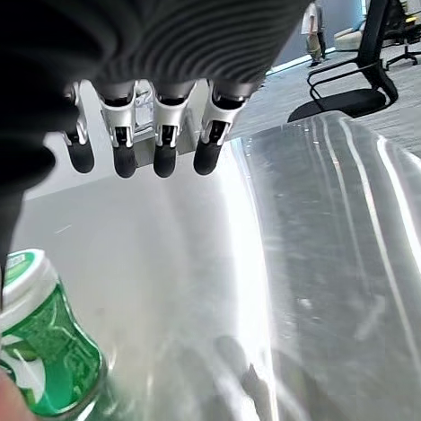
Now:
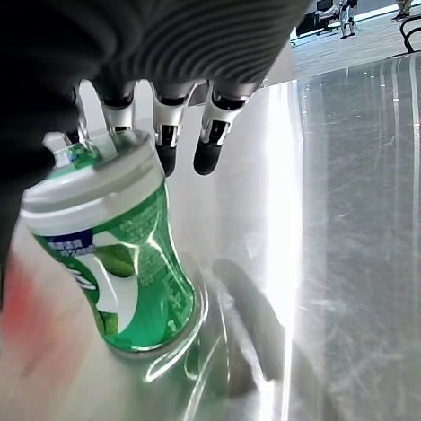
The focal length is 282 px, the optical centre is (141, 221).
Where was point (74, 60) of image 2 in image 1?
on the gripper
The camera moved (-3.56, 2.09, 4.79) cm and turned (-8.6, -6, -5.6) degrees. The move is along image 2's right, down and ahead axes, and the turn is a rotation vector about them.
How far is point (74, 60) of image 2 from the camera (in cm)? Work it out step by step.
In image 1: it moves with the camera, so can't triangulate
Estimated depth ~ 5.0 cm
